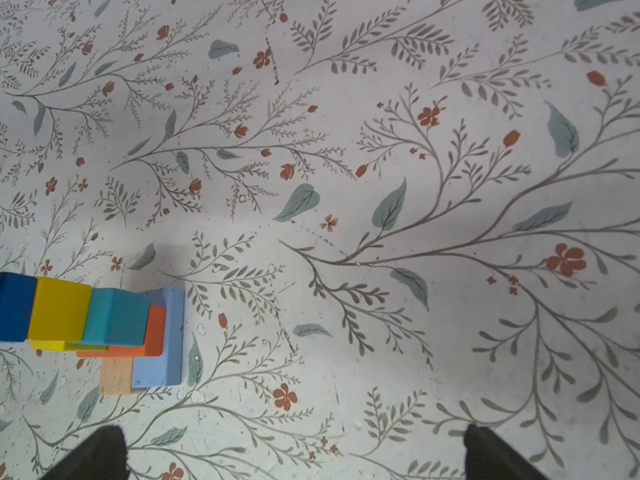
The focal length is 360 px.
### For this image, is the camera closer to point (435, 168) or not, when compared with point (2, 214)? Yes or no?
yes

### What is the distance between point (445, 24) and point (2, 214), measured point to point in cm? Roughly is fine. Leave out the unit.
43

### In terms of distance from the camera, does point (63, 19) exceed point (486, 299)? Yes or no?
yes

